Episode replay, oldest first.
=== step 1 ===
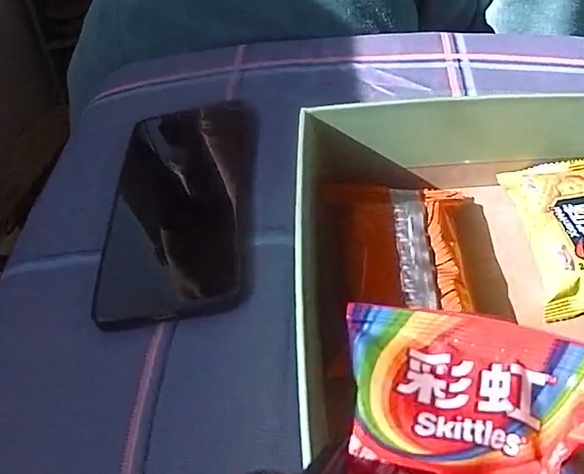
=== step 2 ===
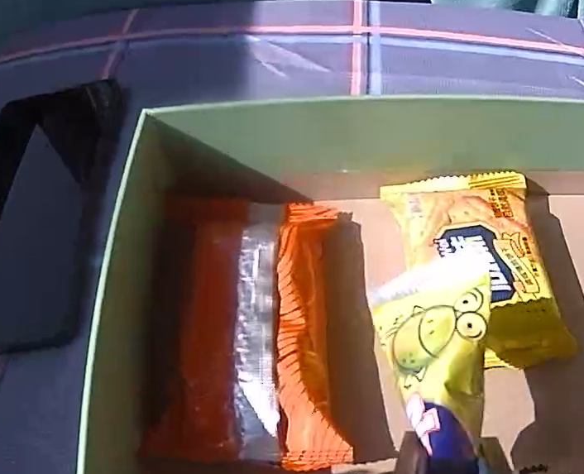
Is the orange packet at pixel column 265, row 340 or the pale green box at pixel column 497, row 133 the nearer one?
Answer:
Should be the orange packet.
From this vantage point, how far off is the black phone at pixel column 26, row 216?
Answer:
Roughly 10.9 inches.
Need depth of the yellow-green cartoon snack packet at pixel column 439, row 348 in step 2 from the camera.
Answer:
It's roughly 5.7 inches from the lens.
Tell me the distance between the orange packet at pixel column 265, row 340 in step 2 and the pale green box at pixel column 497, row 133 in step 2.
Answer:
It comes to 5.0 inches.
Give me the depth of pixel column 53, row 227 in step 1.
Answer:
Roughly 13.8 inches.
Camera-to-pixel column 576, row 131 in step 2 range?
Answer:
It's about 9.5 inches away.
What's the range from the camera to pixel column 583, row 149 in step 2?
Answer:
I'd estimate 9.8 inches.
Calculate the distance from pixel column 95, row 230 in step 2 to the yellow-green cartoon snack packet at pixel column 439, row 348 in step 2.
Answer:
I'd say 7.1 inches.
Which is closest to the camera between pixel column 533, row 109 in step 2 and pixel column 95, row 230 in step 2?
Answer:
Pixel column 533, row 109 in step 2 is closer to the camera.
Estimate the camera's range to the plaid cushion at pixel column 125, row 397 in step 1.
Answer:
Looks like 10.1 inches.
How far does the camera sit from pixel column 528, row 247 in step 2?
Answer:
8.9 inches or so.
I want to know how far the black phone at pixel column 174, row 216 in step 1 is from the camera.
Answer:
Approximately 12.7 inches.
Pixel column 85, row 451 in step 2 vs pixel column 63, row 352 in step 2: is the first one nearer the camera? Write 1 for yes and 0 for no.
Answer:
1
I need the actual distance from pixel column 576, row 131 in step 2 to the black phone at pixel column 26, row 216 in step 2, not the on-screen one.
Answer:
Straight line: 10.0 inches.
